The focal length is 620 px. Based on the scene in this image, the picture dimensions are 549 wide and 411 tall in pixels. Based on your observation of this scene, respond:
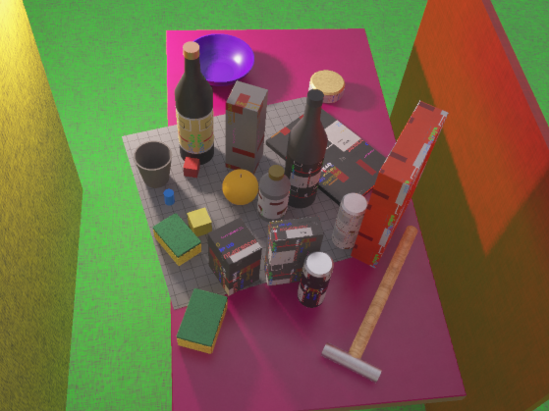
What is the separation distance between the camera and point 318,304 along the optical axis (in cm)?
118.0

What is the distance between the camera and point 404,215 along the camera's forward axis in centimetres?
132.9

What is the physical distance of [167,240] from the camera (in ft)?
3.959

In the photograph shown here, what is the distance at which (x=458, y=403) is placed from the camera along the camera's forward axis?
1546mm

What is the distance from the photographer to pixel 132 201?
213.1cm

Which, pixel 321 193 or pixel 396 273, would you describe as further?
pixel 321 193

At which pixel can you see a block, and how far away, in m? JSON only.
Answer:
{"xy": [199, 222], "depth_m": 1.237}

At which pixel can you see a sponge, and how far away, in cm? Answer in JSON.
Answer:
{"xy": [202, 321], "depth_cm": 111.5}

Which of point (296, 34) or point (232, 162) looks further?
point (296, 34)

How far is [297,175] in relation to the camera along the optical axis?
4.029ft

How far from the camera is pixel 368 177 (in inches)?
53.63

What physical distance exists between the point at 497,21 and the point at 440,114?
1.066ft

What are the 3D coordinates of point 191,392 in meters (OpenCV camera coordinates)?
(-0.146, 0.329, 1.081)

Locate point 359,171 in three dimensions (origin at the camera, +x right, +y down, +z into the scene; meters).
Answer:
(0.190, -0.076, 1.370)

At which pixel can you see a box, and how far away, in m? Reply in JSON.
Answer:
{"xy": [398, 182], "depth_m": 1.025}

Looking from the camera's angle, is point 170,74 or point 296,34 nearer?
point 170,74

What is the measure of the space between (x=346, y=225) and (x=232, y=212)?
0.832ft

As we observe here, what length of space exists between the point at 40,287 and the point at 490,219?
107.8 cm

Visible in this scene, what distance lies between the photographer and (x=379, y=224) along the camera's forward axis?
113.2 centimetres

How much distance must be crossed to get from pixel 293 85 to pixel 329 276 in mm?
607
